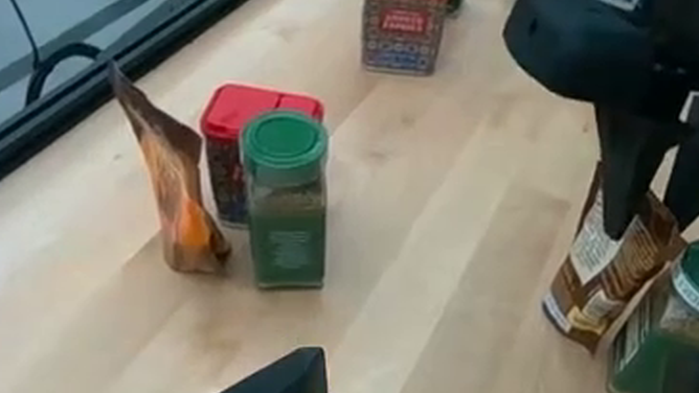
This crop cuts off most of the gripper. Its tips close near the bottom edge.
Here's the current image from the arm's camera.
The in-plane displacement between the gripper axis and the green-lidded jar at pixel (284,137) amounts to 86 mm left and 14 mm up.
The side-to-side move that centers the gripper on the brown sachet at pixel (608,269) is 88 mm right.
Measured along the approach axis, the fingertips are short of the brown sachet at pixel (608,269) by 232 mm.
Measured along the approach axis, the fingertips are short of the green-lidded jar at pixel (284,137) by 222 mm.
